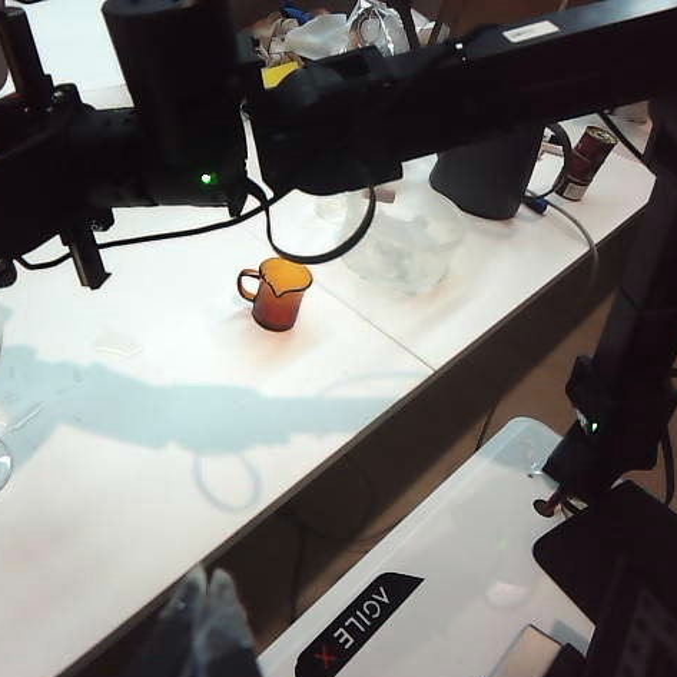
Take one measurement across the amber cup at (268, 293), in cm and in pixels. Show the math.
Actual size ≈ 7.3 cm
Endpoints: (257, 321), (283, 259)
Size in the image = sqrt((283 - 257)^2 + (321 - 259)^2) = 67 px
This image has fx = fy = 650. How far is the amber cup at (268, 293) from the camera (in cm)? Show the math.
Depth = focal length * actual size / size in the image = 650 * 7.3 / 67 = 70.8 cm
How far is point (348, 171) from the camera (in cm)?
36.5
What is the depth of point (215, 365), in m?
0.653
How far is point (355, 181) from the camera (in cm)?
37.0
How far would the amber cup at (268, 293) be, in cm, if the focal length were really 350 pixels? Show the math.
Depth = focal length * actual size / size in the image = 350 * 7.3 / 67 = 38.1 cm
